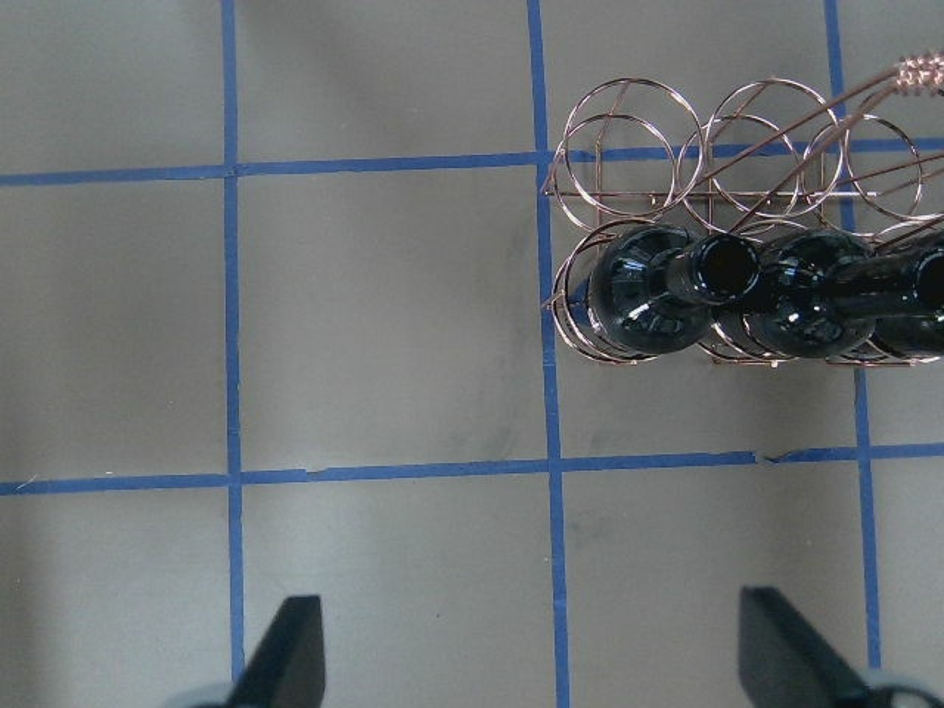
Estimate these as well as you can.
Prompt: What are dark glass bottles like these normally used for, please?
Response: Holding drinks, such as wine.

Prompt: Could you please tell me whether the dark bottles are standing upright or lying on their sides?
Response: The dark bottles are standing upright.

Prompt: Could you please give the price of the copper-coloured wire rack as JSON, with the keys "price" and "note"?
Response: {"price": null, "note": "The price can't be told from the photo."}

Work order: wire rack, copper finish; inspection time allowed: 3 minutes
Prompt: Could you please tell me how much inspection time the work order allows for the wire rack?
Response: 3 minutes

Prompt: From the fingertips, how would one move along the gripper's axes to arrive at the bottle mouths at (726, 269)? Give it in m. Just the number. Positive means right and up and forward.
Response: +0.089, +0.082, +0.123

